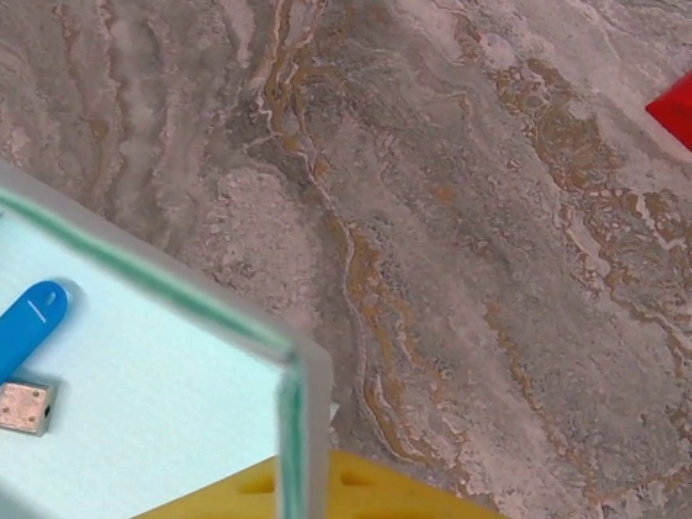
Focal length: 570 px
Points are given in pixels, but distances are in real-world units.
Can you measure the spot at (340, 369) to the spot at (124, 500)? No need to be exact.
=> 9 cm
What's the z-distance of the spot at (340, 369) from the camera? No need to be exact.
=> 20 cm
depth check: the spot at (124, 500) beyond the spot at (21, 120)?
=> No
